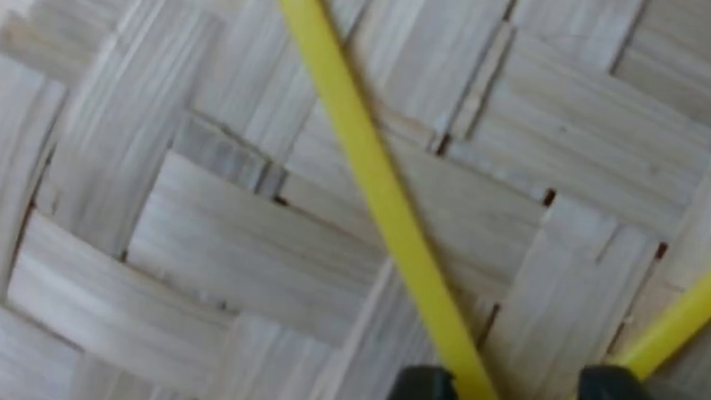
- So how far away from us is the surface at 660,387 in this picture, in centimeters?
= 11.5
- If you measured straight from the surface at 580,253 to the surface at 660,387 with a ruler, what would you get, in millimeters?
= 18
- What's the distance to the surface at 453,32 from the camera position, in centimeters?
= 11.2
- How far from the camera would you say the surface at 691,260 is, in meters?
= 0.113
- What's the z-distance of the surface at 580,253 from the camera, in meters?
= 0.115
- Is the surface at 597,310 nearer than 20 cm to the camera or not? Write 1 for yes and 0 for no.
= 1
